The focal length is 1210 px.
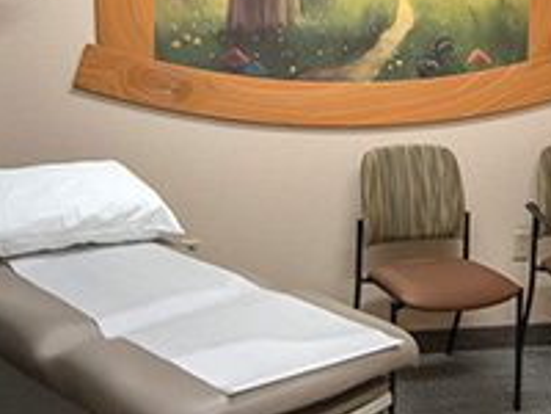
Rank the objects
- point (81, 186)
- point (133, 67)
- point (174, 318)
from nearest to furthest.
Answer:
point (174, 318)
point (81, 186)
point (133, 67)

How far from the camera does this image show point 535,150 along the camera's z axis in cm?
457

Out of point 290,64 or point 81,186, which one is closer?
point 81,186

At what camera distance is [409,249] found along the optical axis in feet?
14.9

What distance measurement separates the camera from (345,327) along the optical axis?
2502mm

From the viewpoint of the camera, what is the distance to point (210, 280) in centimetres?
282

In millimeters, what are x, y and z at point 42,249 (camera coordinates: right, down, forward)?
(-557, 104, 3080)

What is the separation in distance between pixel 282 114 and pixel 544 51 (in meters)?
1.03

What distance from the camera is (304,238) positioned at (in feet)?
14.7

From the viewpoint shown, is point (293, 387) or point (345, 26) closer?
point (293, 387)

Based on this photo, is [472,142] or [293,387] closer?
[293,387]

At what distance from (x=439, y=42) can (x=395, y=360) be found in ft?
7.44

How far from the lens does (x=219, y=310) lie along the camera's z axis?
103 inches

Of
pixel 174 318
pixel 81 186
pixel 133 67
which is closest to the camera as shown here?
pixel 174 318

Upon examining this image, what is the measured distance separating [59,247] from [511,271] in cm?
209

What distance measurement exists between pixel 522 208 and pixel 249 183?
1053 mm

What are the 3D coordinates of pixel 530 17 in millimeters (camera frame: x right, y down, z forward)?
(962, -717, 4495)

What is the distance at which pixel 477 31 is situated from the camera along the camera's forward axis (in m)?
4.47

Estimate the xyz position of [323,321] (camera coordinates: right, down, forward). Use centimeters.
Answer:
(10, 24, 253)

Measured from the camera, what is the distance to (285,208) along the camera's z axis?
4.46 meters

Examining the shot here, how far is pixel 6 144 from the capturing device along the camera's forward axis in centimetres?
429

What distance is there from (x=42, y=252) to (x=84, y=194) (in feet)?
0.69

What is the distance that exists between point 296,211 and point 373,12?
0.78m
